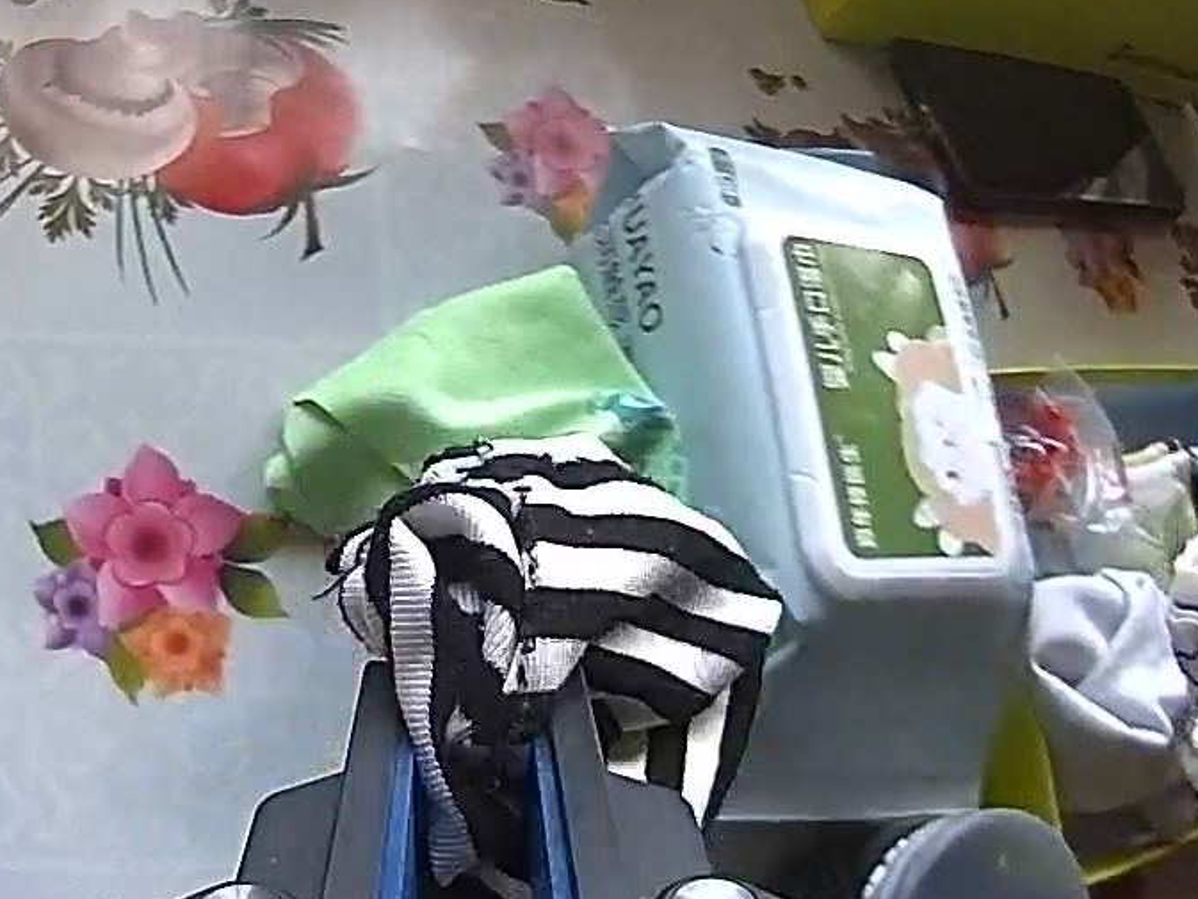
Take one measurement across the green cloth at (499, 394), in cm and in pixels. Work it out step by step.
Real span: about 8.4 cm
Opposite edges: (282, 424), (640, 375)
Span in pixels = sqrt((640 - 282)^2 + (424 - 375)^2) = 361 px
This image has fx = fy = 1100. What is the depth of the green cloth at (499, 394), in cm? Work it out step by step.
Distance = focal length * real span / span in pixels = 1100 * 8.4 / 361 = 25.6 cm
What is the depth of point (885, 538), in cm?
22.2
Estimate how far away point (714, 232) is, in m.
0.251
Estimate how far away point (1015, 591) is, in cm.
23.5
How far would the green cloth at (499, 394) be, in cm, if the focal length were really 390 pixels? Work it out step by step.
Distance = focal length * real span / span in pixels = 390 * 8.4 / 361 = 9.1 cm
